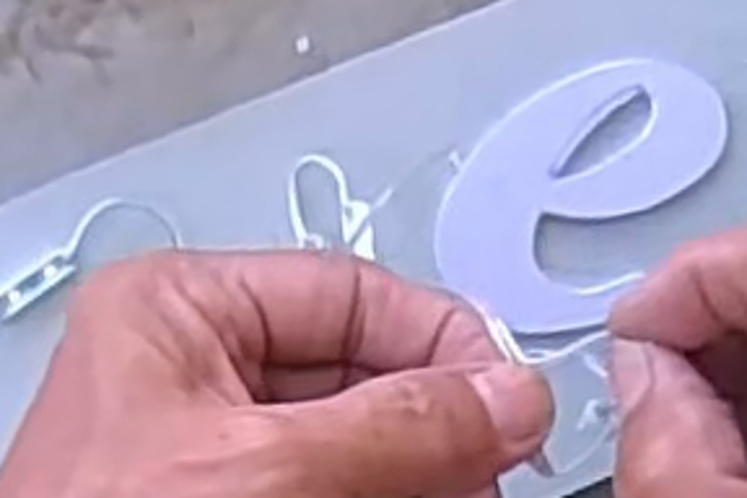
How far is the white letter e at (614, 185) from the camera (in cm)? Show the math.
Endpoints: (666, 60), (486, 310)
Actual span ~ 8.8 cm
Apparent span = sqrt((666 - 486)**2 + (310 - 60)**2) = 308 px
Focal length ~ 1690 px
Depth = focal length * actual span / apparent span = 1690 * 8.8 / 308 = 48.3 cm
